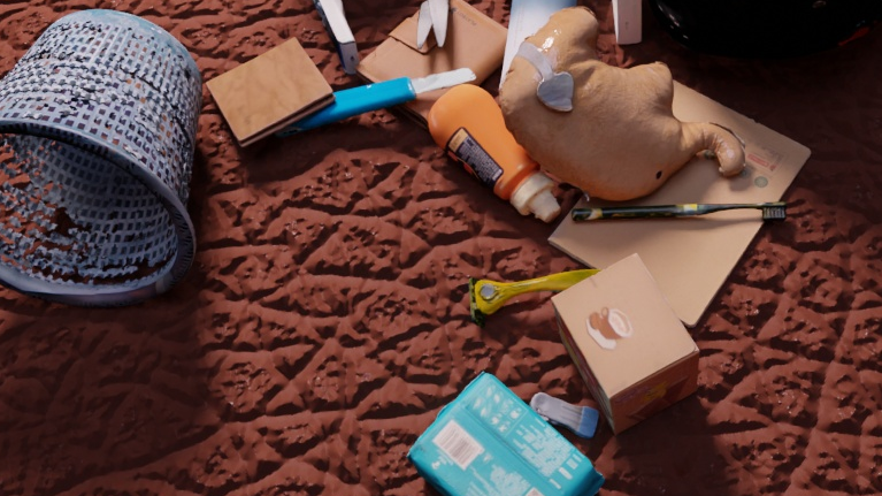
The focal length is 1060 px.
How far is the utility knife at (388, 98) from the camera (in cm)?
99.0
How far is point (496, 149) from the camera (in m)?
0.91
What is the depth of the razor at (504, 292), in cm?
88.6
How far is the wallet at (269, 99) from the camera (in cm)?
101.4
